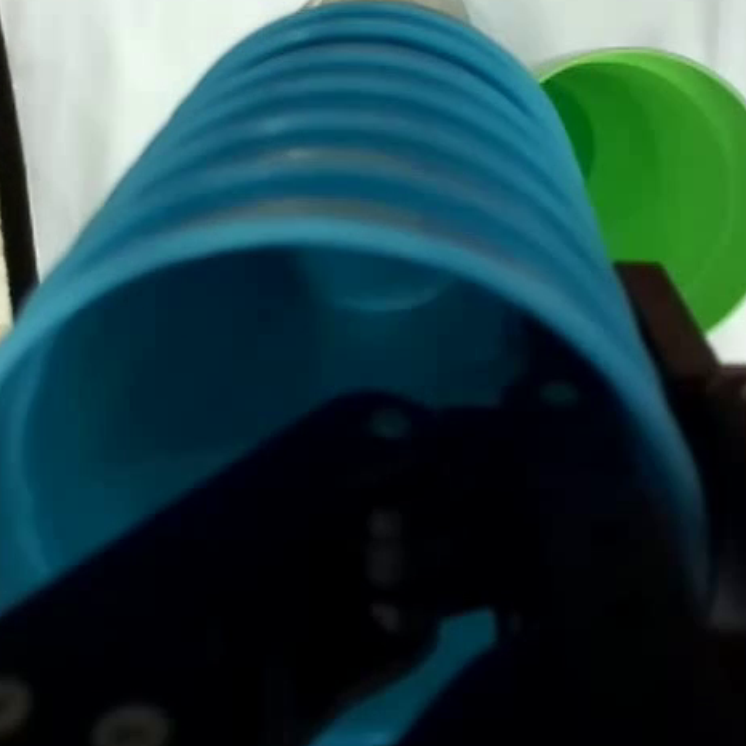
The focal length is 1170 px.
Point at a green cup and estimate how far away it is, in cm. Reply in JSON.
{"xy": [674, 152], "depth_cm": 37.8}
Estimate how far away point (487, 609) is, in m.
0.126
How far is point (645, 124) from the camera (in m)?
0.387
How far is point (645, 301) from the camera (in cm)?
15.3
